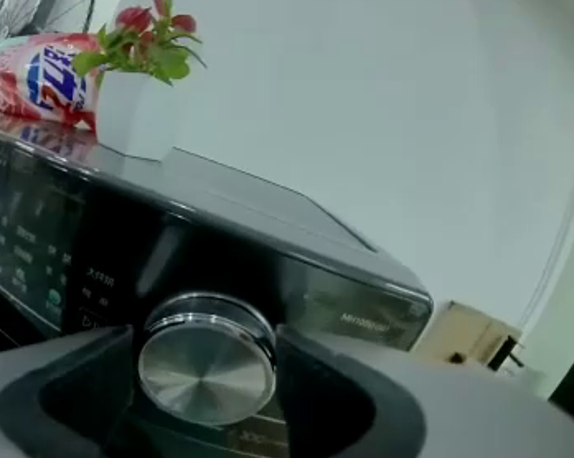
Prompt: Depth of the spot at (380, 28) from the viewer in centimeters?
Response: 77.4 centimetres

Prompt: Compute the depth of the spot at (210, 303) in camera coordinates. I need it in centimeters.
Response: 10.0 centimetres

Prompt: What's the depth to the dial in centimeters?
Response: 9.2 centimetres

